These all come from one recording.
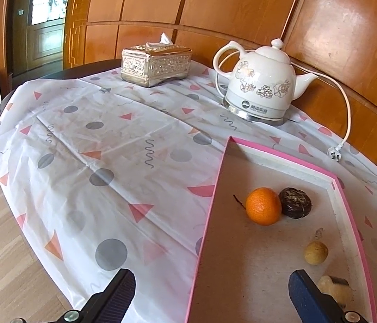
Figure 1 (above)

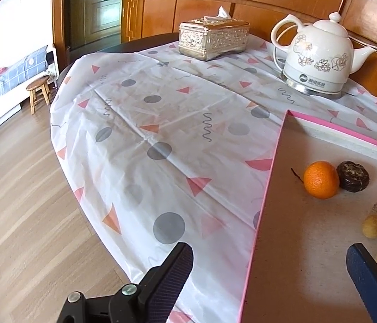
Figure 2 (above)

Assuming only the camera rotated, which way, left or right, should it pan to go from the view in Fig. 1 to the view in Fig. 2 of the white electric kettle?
Left
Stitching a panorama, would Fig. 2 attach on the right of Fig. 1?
No
